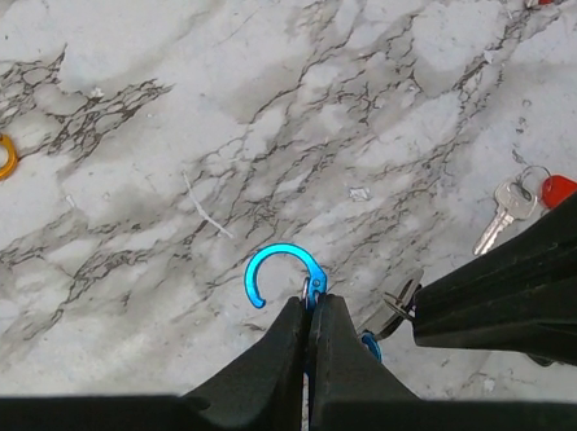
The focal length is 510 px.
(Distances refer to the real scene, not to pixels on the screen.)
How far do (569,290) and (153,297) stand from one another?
0.201m

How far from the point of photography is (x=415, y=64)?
11.74 inches

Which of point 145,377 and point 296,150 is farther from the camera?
point 296,150

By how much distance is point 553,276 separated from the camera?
0.104 meters

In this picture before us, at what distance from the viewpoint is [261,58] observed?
0.291m

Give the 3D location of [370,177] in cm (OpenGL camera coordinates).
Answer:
(4.5, 2.1, -27.9)

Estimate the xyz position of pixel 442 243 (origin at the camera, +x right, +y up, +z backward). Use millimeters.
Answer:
(85, -16, -273)

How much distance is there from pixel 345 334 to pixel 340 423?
78 millimetres

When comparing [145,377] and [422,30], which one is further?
[422,30]

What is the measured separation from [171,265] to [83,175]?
0.064 meters

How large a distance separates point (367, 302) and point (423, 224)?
0.176ft

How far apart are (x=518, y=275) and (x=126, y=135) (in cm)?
21.9

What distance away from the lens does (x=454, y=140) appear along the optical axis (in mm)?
288

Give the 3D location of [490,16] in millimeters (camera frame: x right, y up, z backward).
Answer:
(126, 124, -311)

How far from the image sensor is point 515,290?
0.111m

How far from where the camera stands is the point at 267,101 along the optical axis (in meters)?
0.285

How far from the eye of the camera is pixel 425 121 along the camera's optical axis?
0.951 feet

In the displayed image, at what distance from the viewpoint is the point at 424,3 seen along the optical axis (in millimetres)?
309

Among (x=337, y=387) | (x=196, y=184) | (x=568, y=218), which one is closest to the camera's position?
(x=337, y=387)

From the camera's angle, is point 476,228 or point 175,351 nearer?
point 175,351

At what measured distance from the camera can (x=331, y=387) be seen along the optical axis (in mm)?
79

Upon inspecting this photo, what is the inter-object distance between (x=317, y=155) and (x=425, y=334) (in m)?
0.163

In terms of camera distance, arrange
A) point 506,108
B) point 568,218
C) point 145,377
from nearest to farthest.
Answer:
point 568,218
point 145,377
point 506,108
